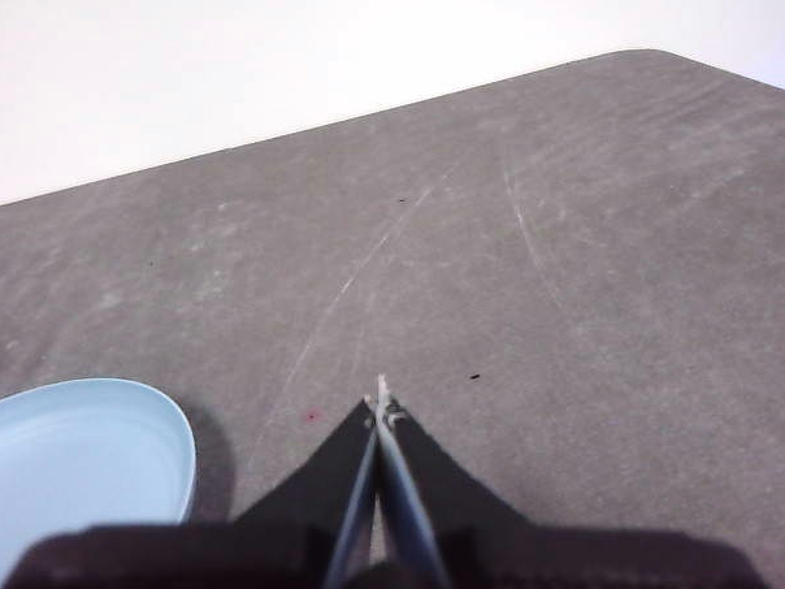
**Relative to the claw's center line in the wrist camera, how far up or down is the plate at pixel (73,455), in cm?**
down 11.9 cm

**How far does the plate lie from the point of view of this shot, in cm?**
31.4 cm

**Compute the lateral displacement of the plate from the center of the fingertips. Give it in cm.**
left 16.3 cm

